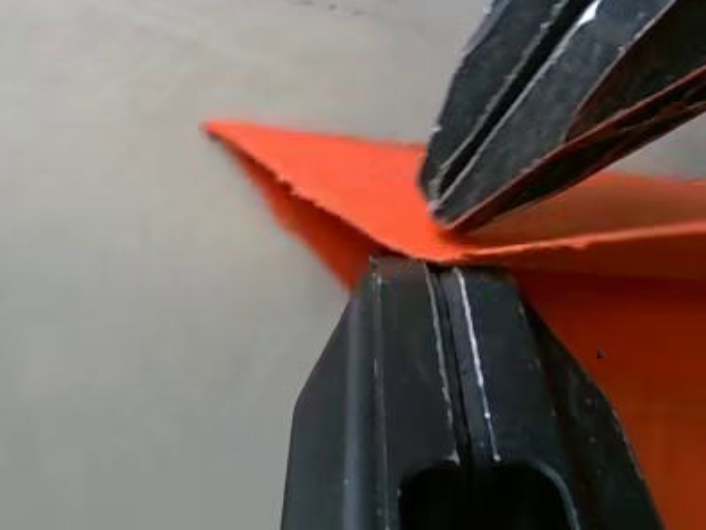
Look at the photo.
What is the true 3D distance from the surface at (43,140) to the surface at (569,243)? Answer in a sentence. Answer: From the surface at (43,140) to the surface at (569,243) it is 8.1 centimetres.
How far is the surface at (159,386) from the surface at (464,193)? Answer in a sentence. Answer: The direct distance between the surface at (159,386) and the surface at (464,193) works out to 4.7 centimetres.
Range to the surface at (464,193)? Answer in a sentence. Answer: Along the camera's viewing axis, the surface at (464,193) is 8.8 centimetres out.
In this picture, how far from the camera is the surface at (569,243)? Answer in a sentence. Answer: The camera sees the surface at (569,243) at a depth of 8.8 centimetres.
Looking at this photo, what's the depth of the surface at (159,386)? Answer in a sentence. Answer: The surface at (159,386) sits 9.4 centimetres from the camera.
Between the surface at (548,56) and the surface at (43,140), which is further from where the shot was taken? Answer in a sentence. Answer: In this photo, of the surface at (43,140) and the surface at (548,56), the more distant one is the surface at (43,140).
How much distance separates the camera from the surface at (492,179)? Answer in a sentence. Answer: The range from the camera to the surface at (492,179) is 8.4 centimetres.
